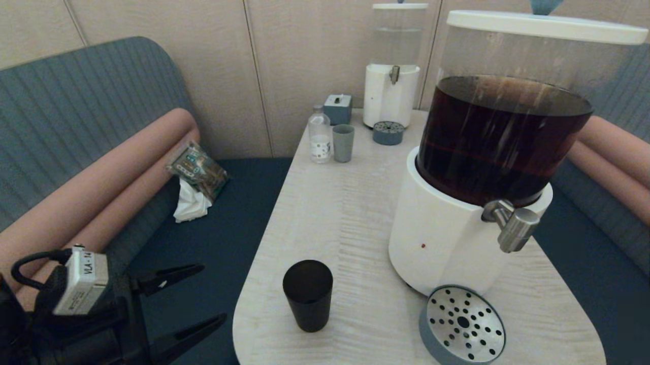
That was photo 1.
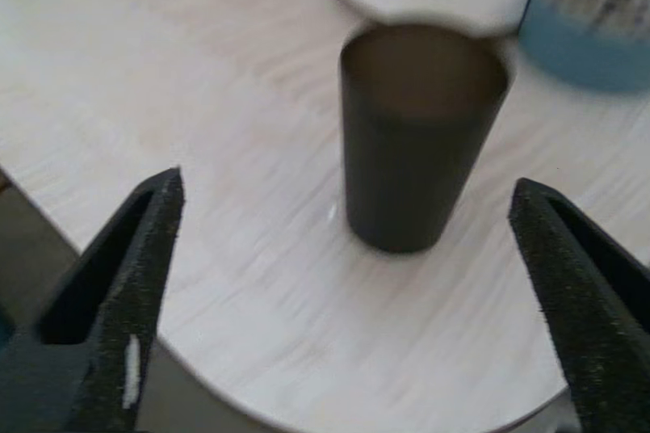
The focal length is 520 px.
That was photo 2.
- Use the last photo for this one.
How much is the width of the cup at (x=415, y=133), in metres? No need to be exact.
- 0.07 metres
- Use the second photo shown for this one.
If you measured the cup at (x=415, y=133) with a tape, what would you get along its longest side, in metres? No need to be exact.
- 0.12 metres
